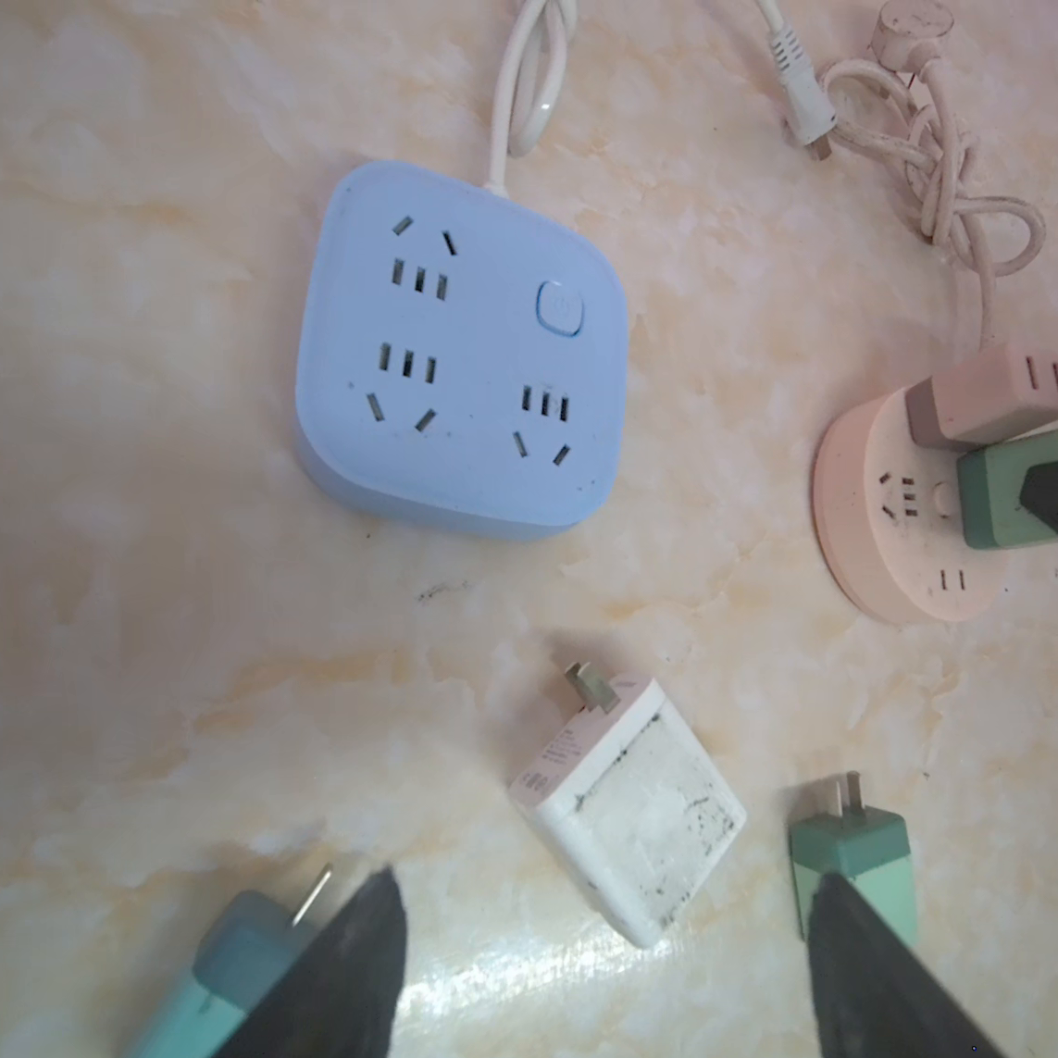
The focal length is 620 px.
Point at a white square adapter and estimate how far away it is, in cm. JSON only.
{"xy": [628, 800], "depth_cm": 18.5}
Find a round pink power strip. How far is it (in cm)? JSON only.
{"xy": [905, 565], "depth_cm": 25.7}
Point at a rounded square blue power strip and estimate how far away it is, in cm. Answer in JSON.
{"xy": [461, 349], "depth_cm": 18.3}
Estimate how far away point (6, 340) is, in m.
0.161
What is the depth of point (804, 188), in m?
0.306
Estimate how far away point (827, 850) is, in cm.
23.0
